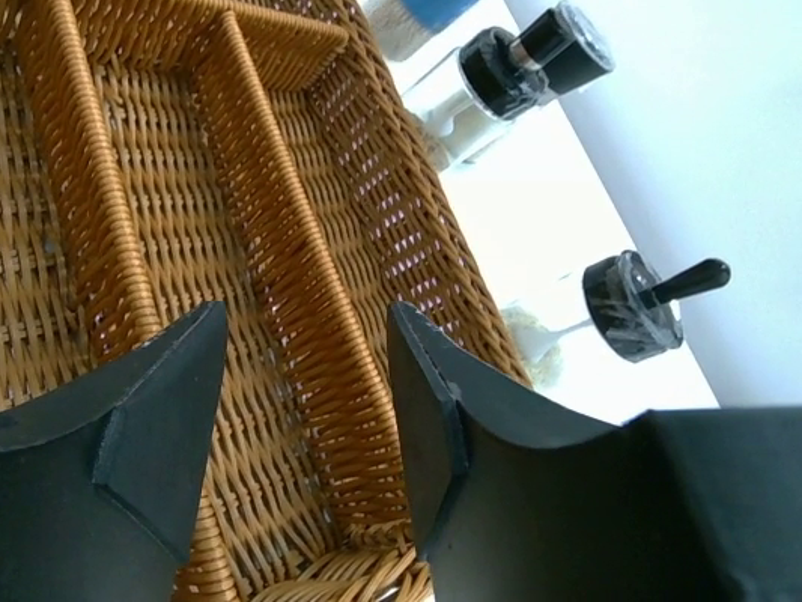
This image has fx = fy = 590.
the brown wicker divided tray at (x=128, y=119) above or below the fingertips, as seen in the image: above
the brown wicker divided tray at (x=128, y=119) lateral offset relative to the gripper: 90 millimetres to the left
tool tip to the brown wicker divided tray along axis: 148 millimetres
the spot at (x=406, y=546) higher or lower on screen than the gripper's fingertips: lower
